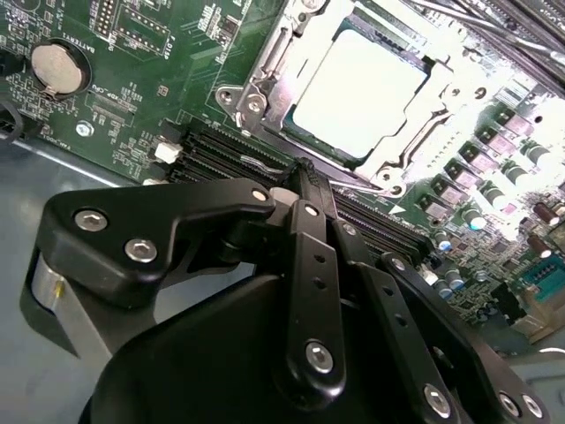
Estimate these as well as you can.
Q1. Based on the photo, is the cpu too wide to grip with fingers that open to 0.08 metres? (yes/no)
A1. No

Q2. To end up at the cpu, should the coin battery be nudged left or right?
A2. Right

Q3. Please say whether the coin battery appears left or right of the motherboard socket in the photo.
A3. Left

